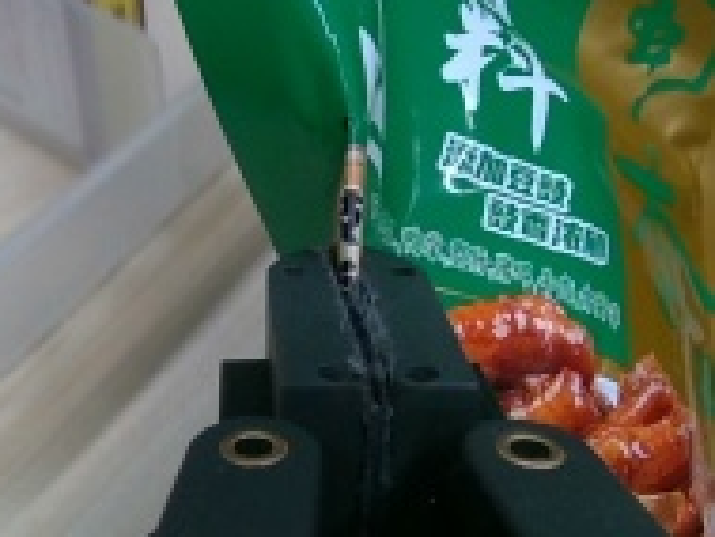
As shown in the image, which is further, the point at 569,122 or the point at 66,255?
the point at 66,255

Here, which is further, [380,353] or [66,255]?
[66,255]

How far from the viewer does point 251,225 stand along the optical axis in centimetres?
23.8

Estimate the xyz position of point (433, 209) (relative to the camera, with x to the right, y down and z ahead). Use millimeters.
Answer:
(12, -9, 134)

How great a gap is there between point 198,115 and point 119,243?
0.040 metres

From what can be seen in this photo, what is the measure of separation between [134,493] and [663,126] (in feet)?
0.445

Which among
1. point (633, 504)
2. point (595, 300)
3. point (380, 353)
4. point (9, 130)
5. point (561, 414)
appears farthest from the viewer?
point (9, 130)

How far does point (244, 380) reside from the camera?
9.3 centimetres

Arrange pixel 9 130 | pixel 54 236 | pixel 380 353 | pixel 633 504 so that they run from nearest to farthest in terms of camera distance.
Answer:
pixel 633 504 → pixel 380 353 → pixel 54 236 → pixel 9 130

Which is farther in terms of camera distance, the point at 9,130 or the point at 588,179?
the point at 9,130

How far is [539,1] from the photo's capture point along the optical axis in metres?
0.155

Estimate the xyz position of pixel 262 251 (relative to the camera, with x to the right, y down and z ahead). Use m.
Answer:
(-0.027, -0.005, 0.232)

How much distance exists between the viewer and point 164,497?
0.604 ft

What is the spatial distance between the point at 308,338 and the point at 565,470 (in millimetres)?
29

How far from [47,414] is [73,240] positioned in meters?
0.044

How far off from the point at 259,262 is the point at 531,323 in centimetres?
11.6

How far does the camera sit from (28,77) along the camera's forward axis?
0.220 metres

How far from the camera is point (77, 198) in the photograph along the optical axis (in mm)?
169

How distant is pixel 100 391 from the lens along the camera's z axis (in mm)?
198

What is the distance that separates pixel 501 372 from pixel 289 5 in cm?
6.1

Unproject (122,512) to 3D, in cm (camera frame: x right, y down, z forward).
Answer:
(-5.3, 5.5, 18.1)

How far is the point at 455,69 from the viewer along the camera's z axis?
0.480 ft

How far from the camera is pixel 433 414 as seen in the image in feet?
0.261
